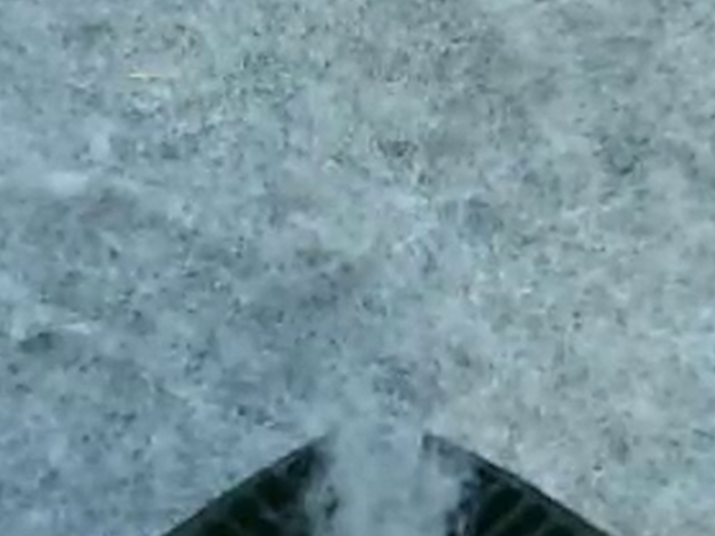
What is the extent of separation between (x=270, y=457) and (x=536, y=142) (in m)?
0.047

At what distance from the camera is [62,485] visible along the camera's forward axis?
0.442 ft

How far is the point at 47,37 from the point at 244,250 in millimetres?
34

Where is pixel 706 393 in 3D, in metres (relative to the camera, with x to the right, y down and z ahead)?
(0.039, 0.014, 0.128)

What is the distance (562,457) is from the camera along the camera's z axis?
12.9cm

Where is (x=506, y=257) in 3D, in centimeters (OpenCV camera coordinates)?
(1.7, -0.1, 13.1)

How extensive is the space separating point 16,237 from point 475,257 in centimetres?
5.3

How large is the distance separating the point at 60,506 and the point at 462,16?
0.073 meters

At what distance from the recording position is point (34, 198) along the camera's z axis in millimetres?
137

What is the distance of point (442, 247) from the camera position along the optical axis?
132 millimetres

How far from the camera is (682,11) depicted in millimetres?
131

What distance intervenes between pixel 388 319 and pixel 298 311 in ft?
0.034

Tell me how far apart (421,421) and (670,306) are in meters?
0.031

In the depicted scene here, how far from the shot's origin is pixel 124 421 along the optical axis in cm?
13.4

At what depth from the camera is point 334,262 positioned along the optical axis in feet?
0.436

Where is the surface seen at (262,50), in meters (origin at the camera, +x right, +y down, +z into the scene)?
(-0.011, -0.025, 0.135)

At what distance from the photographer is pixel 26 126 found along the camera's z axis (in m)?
0.137

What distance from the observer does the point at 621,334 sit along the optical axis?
0.425 feet
